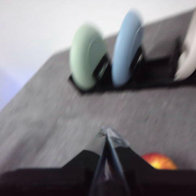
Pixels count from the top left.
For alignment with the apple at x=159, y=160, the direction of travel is right.
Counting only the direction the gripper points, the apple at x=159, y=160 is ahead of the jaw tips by 108 mm.
